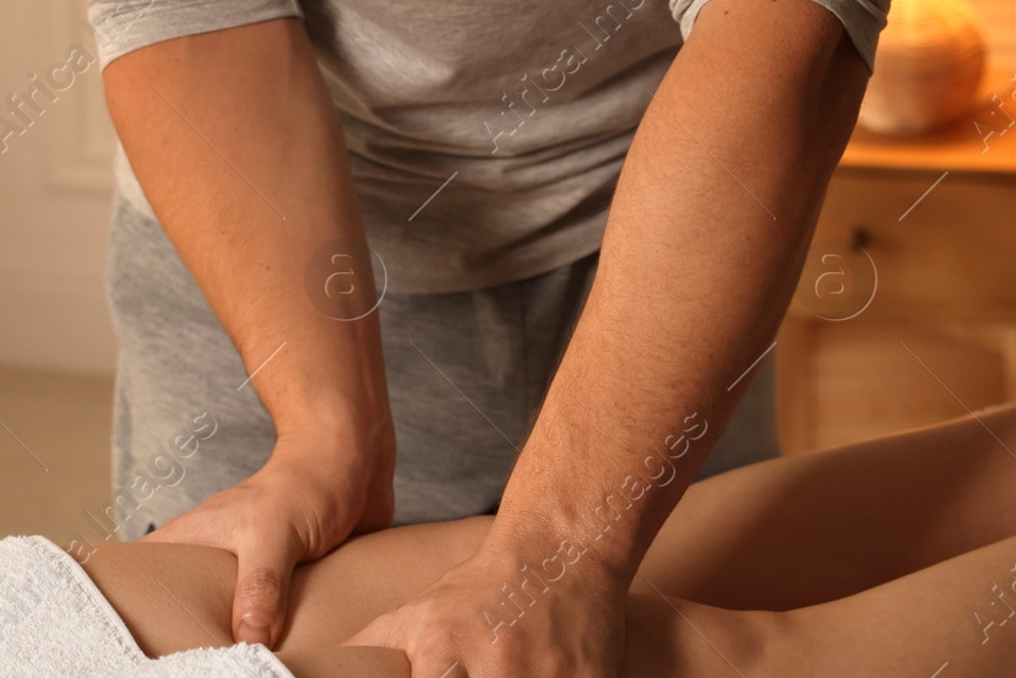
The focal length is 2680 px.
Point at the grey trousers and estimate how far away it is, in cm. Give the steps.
Position in the image: (427, 388)
Opposite edges: (115, 381), (773, 394)
Size in pixels = √((773 − 115)² + (394 − 381)²) = 658 px
Physical size ≈ 43.0 cm
Distance from the camera = focal length × physical size ÷ size in pixels = 2680 × 43.0 ÷ 658 = 175.1 cm
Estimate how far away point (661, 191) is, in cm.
135.3
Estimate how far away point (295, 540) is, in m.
1.42
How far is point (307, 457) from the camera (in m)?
1.47
